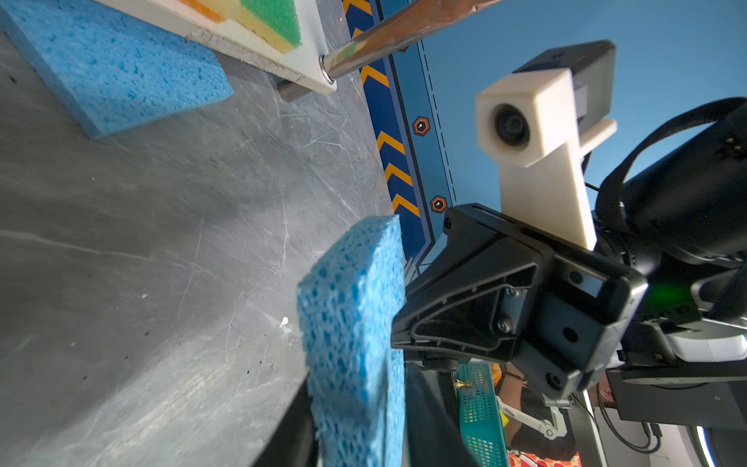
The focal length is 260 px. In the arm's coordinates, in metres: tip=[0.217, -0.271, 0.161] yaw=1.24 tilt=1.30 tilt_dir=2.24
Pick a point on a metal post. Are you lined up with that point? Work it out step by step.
Metal post: pixel (426, 16)
Spot straight below the gripper: (132, 381)
Gap right in the picture ≈ 0.053 m
Gap up in the picture ≈ 0.286 m
Picture right, in the arm's axes = (cos(yaw), sin(yaw)) = (cos(1.24), sin(1.24)) = (0.325, 0.946)
Picture up, in the arm's axes = (-sin(yaw), cos(yaw)) = (-0.946, 0.325)
Move = gap right × picture right + gap up × picture up = 0.053 × (0.325, 0.946) + 0.286 × (-0.946, 0.325) = (-0.253, 0.143) m
Target = tip + move = (0.217, -0.271) + (-0.253, 0.143) = (-0.036, -0.128) m
Length of the move = √((-0.253)² + 0.143²) = 0.291 m
Lined up (within 0.02 m)? 0.291 ≥ 0.02, so no
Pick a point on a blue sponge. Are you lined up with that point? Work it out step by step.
Blue sponge: pixel (125, 73)
Spot straight below the gripper: (132, 381)
Gap right in the picture ≈ -0.069 m
Gap up in the picture ≈ 0.160 m
Picture right, in the arm's axes = (cos(yaw), sin(yaw)) = (cos(1.24), sin(1.24)) = (0.325, 0.946)
Picture up, in the arm's axes = (-sin(yaw), cos(yaw)) = (-0.946, 0.325)
Move = gap right × picture right + gap up × picture up = -0.069 × (0.325, 0.946) + 0.160 × (-0.946, 0.325) = (-0.174, -0.013) m
Target = tip + move = (0.217, -0.271) + (-0.174, -0.013) = (0.043, -0.284) m
Length of the move = √((-0.174)² + (-0.013)²) = 0.174 m
Lined up (within 0.02 m)? 0.174 ≥ 0.02, so no
